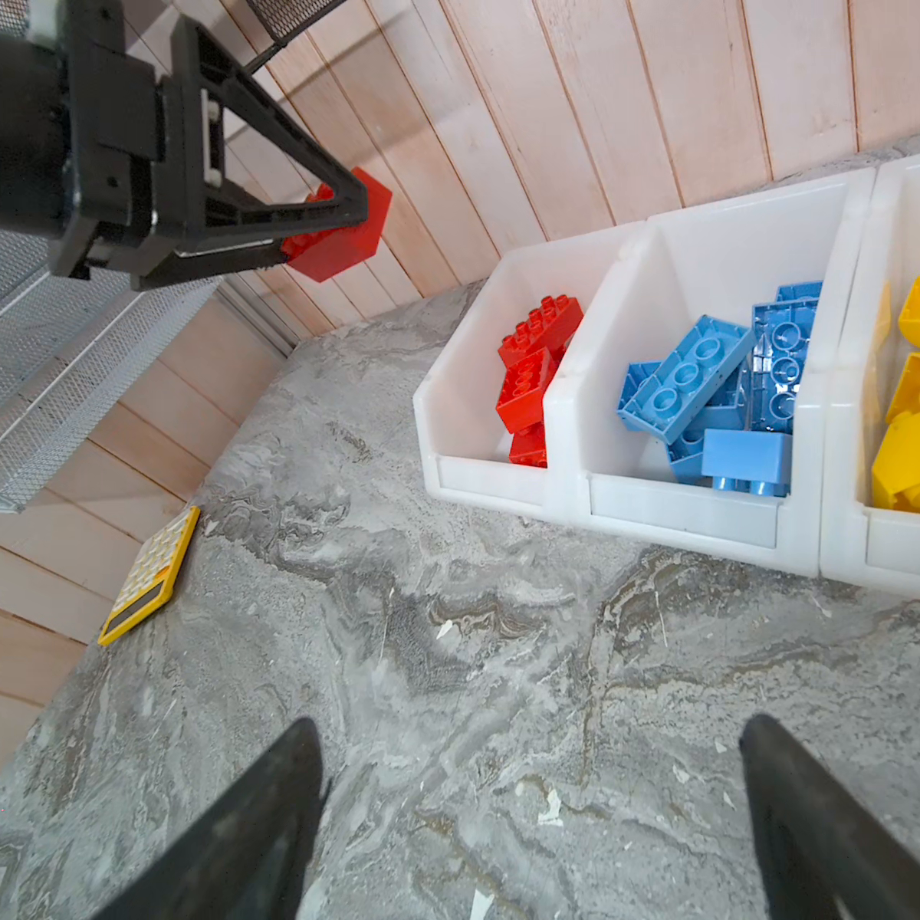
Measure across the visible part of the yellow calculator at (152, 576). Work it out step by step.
Real size ~ 13.7 cm
Edge pixels: (127, 631), (185, 509)
Size in the image = sqrt((185 - 127)**2 + (631 - 509)**2) = 135 px
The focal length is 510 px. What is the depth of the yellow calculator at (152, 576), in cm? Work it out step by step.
Distance from the camera = focal length * real size / size in the image = 510 * 13.7 / 135 = 51.8 cm
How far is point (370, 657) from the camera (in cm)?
33.4
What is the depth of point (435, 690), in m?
0.29
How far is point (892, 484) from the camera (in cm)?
20.1
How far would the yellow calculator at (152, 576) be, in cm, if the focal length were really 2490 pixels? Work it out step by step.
Distance from the camera = focal length * real size / size in the image = 2490 * 13.7 / 135 = 252.7 cm
